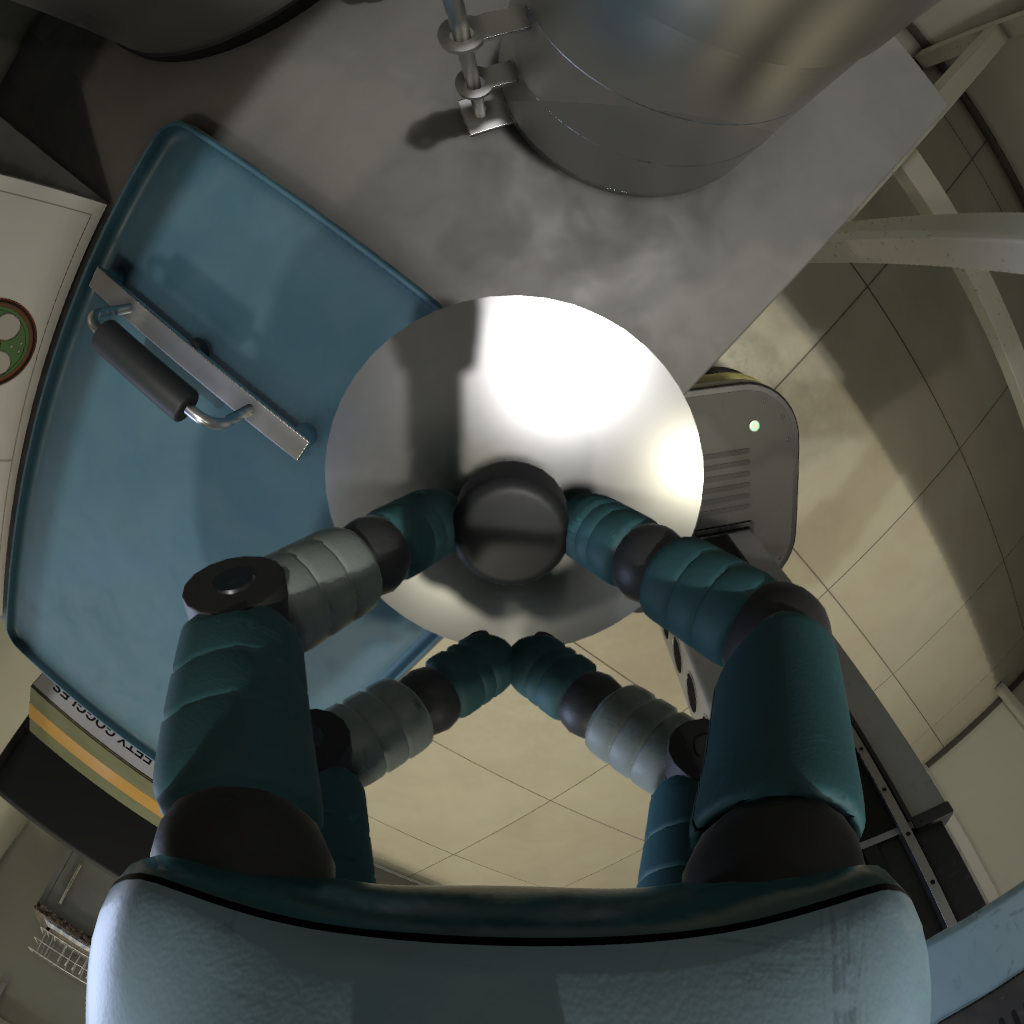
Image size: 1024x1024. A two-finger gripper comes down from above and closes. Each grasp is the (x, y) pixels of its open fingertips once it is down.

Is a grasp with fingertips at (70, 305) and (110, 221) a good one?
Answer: No

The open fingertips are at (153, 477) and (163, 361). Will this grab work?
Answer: No

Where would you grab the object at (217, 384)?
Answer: [[147, 406], [191, 306]]

